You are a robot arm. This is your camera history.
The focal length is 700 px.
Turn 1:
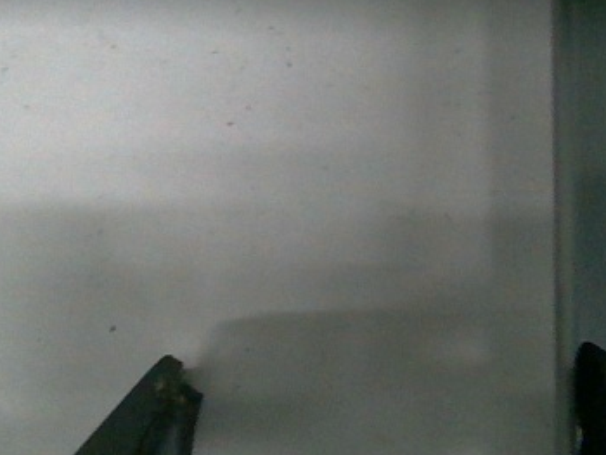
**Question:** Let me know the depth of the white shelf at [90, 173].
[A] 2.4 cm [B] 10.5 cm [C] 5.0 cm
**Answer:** B

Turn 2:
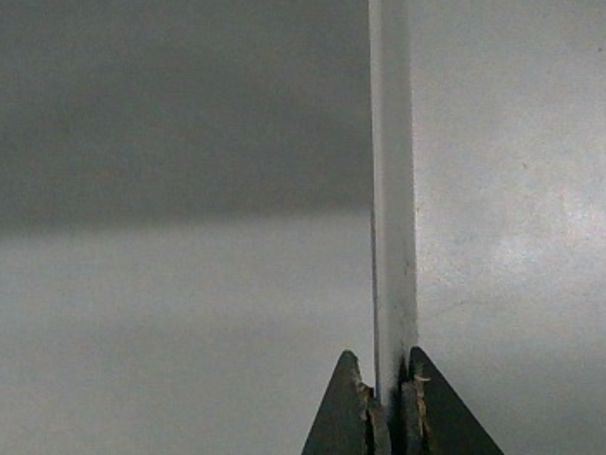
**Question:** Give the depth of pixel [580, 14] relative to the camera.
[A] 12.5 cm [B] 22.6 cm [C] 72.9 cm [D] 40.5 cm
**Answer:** A

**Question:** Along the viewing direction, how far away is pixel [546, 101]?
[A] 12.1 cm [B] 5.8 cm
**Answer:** A

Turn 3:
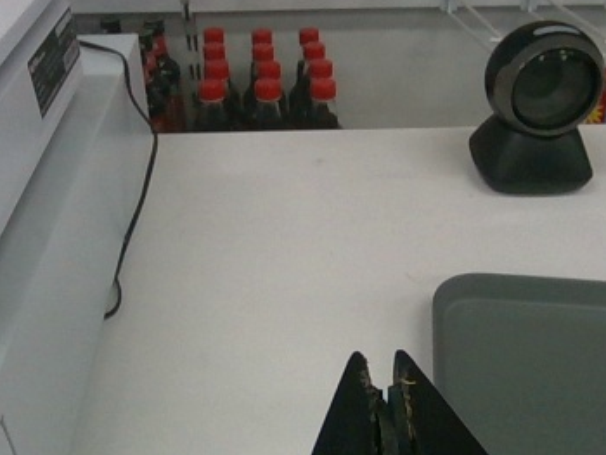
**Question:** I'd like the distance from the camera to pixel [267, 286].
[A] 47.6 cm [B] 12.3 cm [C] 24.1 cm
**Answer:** A

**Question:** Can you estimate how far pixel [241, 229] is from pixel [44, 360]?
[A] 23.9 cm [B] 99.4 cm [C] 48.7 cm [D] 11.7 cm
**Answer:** A

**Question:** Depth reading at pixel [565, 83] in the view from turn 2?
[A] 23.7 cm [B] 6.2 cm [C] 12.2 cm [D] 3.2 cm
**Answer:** C

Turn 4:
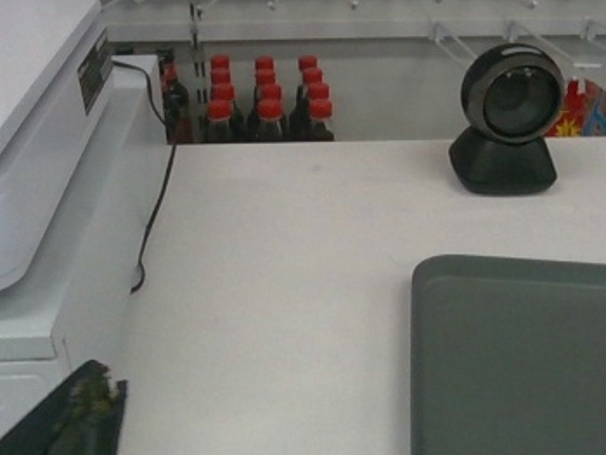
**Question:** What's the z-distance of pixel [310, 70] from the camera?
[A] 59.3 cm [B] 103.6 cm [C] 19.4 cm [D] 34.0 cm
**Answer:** B

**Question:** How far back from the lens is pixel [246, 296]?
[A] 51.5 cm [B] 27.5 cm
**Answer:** A

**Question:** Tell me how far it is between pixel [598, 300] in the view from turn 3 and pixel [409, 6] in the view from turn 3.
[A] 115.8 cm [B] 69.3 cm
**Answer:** B

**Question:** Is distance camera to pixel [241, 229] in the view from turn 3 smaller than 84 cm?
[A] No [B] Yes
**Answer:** B

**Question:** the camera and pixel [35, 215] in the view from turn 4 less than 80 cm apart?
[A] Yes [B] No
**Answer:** A

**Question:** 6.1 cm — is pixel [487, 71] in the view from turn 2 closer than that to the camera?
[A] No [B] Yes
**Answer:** A

